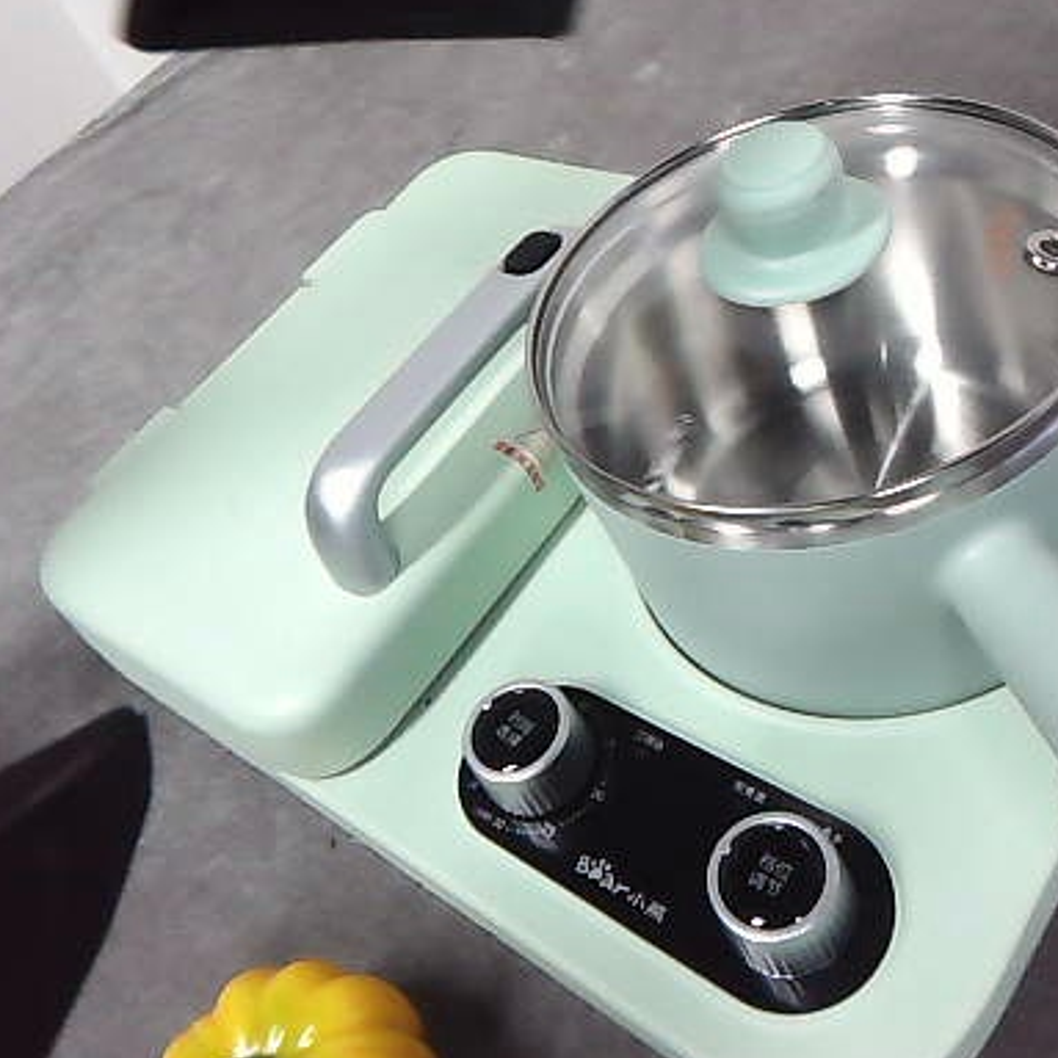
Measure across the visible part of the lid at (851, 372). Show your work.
True size ≈ 9.8 cm
Endpoints: (775, 118), (896, 522)
Size in the image = sqrt((896 - 775)^2 + (522 - 118)^2) = 422 px
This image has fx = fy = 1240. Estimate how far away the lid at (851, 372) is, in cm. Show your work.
Depth = focal length * true size / size in the image = 1240 * 9.8 / 422 = 28.8 cm
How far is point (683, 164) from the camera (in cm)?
33.9
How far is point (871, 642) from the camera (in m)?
0.307
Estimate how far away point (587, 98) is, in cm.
70.8
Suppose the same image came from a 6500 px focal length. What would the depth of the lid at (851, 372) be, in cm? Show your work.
Depth = focal length * true size / size in the image = 6500 * 9.8 / 422 = 150.9 cm
